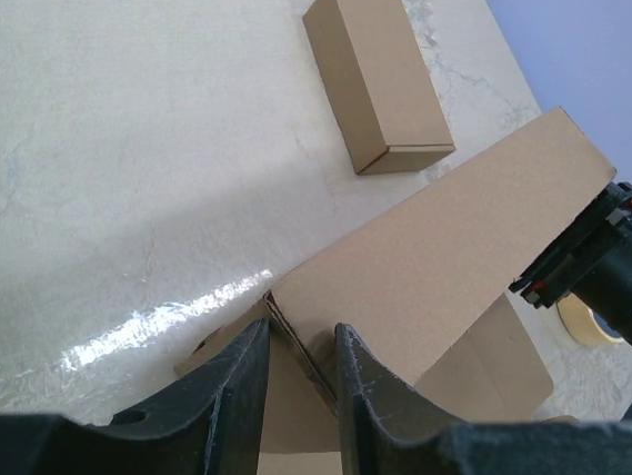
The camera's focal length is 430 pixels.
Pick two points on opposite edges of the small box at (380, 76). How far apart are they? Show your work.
True size ≈ 10.9 cm
Endpoints: (327, 96), (424, 60)
Apparent size = √((424 - 327)² + (96 - 60)²) = 103 px
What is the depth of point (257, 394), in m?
0.116
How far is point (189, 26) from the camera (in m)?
0.372
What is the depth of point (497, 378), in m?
0.436
